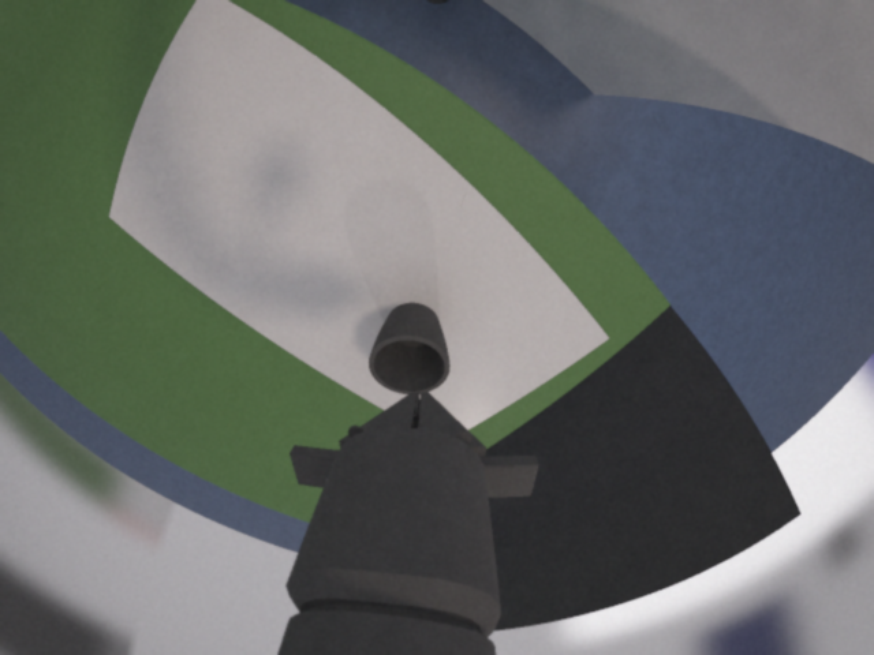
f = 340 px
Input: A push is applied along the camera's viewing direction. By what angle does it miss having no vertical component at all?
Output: approximately 53 deg
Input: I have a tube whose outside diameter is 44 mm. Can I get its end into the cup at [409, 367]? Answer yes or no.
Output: yes
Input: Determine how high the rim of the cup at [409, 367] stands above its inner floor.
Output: approximately 55 mm
